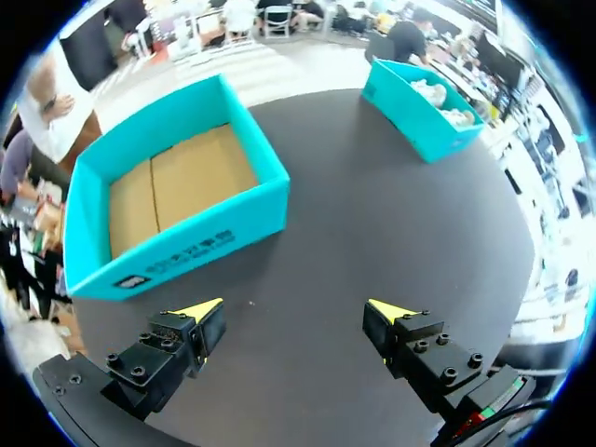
The spot at <208, 309> appears at a camera distance of 9.3 centimetres.
The distance between the lens and the spot at <331, 62> is 202.3 centimetres.
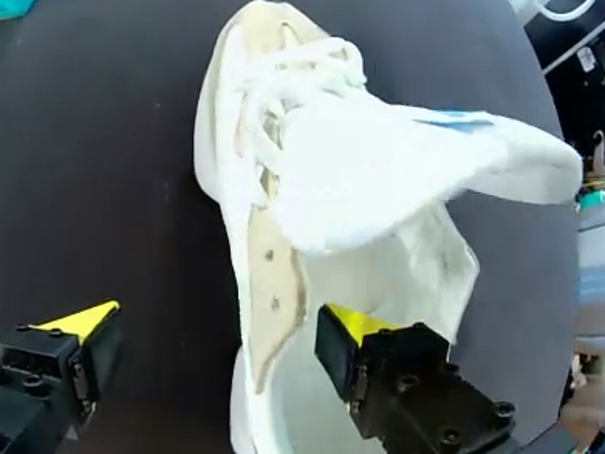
The spot at <466, 89> appears at a camera distance of 28.0 centimetres.
The distance between the lens and the spot at <468, 315> is 24.0 centimetres.
